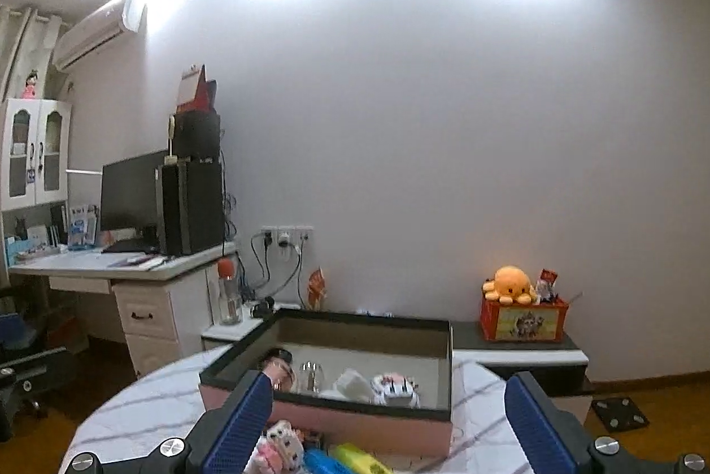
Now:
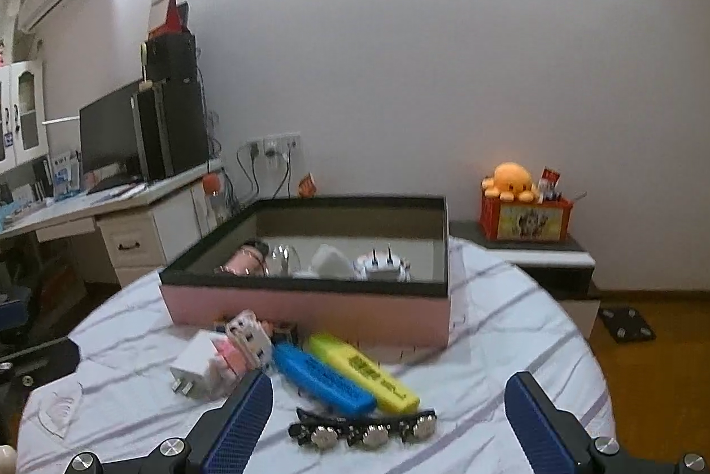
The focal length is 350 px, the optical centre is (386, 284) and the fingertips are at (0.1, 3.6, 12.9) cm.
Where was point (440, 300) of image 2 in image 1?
[443, 422]
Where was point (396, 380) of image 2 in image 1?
out of view
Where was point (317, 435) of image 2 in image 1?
out of view
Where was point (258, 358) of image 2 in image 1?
[293, 461]
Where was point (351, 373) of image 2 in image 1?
out of view
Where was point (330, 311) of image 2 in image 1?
[353, 426]
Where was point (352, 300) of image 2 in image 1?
[372, 419]
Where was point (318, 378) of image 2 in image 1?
out of view
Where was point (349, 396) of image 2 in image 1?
out of view
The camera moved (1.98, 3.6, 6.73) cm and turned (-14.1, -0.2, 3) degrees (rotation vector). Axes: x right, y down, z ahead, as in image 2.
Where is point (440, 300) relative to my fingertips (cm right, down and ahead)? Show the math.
Same point in image 1: (443, 422)
Lens distortion: too large to triangulate
Depth ≈ 25.9 cm
Right of the camera = (x − centre x) × depth / focal length = (440 − 386) × 25.9 / 350 = 4.0 cm
Down from the camera = (y − centre y) × depth / focal length = (300 − 284) × 25.9 / 350 = 1.2 cm
From the fingertips = (right, down, depth) − fingertips = (4.0, 1.2, 25.9) − (0.1, 3.6, 12.9) = (3.9, -2.4, 13.0) cm
If I closed now, would that point be between the fingertips? no
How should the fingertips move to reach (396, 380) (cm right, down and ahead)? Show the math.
Same point in image 1: out of view, so can't triangulate
Depth ≈ 23.1 cm
Right of the camera ≈ 0.7 cm
Down from the camera ≈ 6.5 cm
From the fingertips = (right, down, depth) − fingertips = (0.7, 6.5, 23.1) − (0.1, 3.6, 12.9) = (0.6, 2.9, 10.2) cm
If I closed now, would that point be between the fingertips? no
